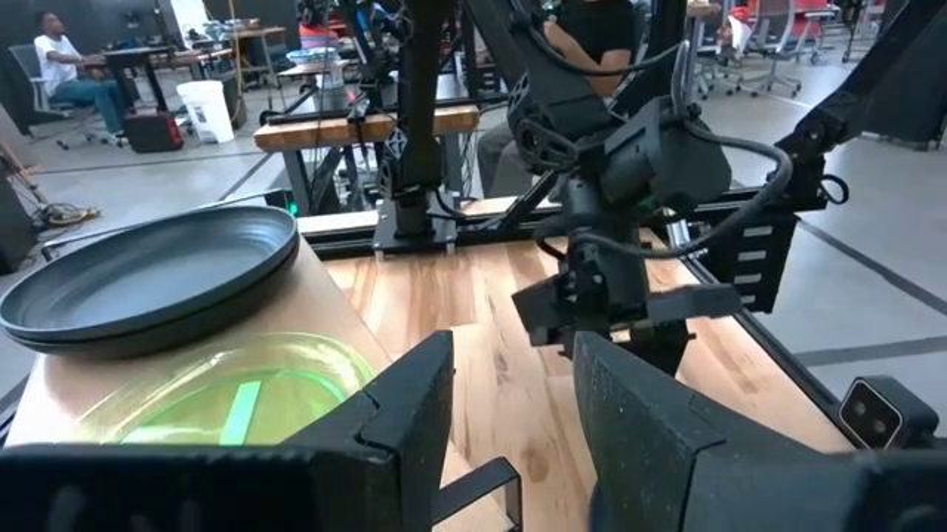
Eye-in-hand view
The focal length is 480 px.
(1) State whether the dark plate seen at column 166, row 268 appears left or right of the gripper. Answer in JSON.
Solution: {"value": "left"}
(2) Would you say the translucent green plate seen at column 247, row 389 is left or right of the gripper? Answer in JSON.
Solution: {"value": "left"}
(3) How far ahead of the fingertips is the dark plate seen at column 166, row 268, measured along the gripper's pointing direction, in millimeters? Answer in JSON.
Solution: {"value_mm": 268}
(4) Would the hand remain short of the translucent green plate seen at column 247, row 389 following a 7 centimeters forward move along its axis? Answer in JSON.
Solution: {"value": true}
